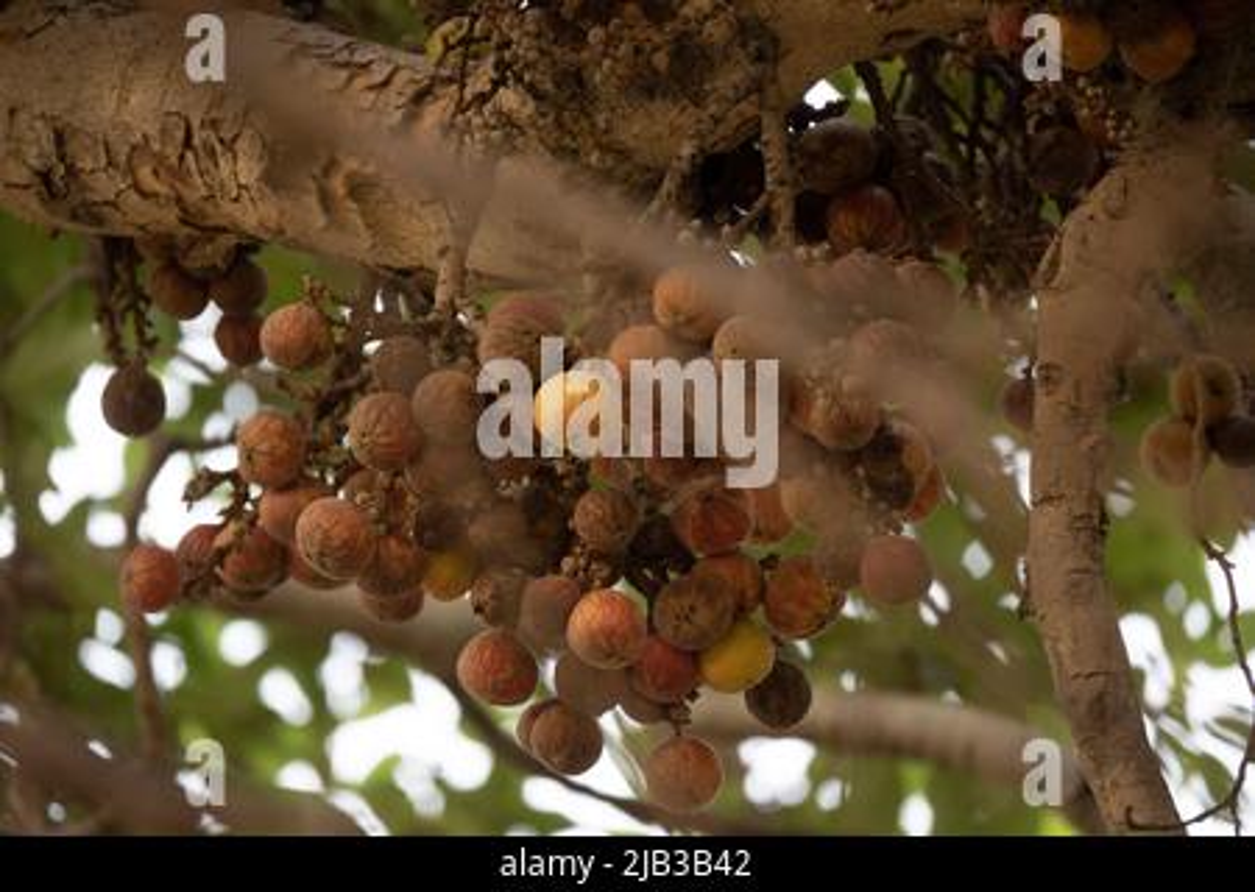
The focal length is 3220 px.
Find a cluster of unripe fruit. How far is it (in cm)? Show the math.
Pixel: (592, 514)
Endpoints: (129, 558), (938, 503)
Apparent size = √((938 − 129)² + (558 − 503)²) = 811 px
True size ≈ 28.5 cm
Distance = focal length × true size ÷ apparent size = 3220 × 28.5 ÷ 811 = 113.2 cm
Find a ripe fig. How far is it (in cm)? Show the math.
Pixel: (693, 611)
Endpoints: (653, 623), (737, 600)
Apparent size = √((737 − 653)² + (623 − 600)²) = 87 px
True size ≈ 3.0 cm
Distance = focal length × true size ÷ apparent size = 3220 × 3.0 ÷ 87 = 111.0 cm
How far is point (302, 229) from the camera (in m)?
1.262
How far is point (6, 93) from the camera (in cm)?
133.3
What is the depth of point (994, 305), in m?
1.291
